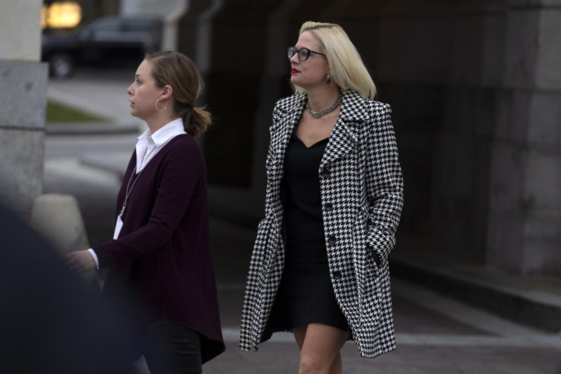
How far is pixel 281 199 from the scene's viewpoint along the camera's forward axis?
8383 mm

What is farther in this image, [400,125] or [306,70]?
[400,125]

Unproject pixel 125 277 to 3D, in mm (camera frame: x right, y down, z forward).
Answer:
(-529, 308, 7418)

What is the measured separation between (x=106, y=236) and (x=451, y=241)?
3435mm

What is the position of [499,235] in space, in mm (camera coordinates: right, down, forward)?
(1797, 394, 17844)

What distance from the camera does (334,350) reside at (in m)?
8.33

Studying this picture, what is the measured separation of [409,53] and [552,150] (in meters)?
6.35

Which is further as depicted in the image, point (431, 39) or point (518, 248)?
point (431, 39)

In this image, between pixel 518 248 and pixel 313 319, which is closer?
pixel 313 319

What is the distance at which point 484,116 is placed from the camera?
20594mm

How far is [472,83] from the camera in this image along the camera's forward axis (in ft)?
69.5

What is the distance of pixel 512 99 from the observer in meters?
17.4

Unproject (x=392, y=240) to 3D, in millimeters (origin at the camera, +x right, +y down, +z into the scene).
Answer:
(424, 201, 8234)

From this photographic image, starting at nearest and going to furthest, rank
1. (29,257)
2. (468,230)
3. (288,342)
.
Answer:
(29,257)
(288,342)
(468,230)

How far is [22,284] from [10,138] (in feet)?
36.2

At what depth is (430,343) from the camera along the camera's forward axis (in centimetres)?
1405

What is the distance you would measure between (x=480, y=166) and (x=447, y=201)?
1284 millimetres

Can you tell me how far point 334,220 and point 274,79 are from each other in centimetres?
2057

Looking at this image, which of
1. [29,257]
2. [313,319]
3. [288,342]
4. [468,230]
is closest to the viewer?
[29,257]

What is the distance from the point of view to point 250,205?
2677 cm

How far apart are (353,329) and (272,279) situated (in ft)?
1.53

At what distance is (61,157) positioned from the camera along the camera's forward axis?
123ft

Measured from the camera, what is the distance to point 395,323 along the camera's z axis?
1533 cm
